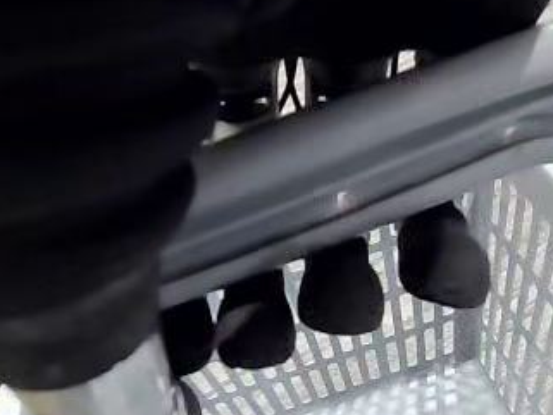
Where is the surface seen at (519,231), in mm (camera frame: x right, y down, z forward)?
(115, 13, 256)

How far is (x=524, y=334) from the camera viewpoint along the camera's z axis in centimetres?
28.5

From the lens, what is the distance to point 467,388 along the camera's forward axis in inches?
13.97

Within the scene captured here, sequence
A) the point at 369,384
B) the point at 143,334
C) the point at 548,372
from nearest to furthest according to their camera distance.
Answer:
the point at 143,334 < the point at 548,372 < the point at 369,384

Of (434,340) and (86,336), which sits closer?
(86,336)

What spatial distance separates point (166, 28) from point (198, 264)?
4.0 centimetres

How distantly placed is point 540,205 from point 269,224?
190mm

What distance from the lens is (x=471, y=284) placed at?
11.3 cm

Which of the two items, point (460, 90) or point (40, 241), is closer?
point (40, 241)

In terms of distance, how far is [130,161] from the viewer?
0.176 feet

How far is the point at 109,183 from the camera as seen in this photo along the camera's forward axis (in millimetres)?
53

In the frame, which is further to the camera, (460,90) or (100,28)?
(460,90)

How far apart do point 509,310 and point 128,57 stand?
29.8 centimetres

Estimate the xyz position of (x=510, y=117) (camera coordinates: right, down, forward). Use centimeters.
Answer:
(3.3, -1.2, 7.8)

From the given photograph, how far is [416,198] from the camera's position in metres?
0.085

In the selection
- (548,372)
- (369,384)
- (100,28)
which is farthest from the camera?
(369,384)

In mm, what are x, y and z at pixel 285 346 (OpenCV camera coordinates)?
(2, 33, 120)

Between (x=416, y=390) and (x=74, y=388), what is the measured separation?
0.341m

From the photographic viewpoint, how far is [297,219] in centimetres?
8.0

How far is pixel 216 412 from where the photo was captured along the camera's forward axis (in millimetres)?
362

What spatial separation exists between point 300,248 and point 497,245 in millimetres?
227

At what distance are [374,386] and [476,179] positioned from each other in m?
0.318

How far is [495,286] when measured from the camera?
0.300 meters
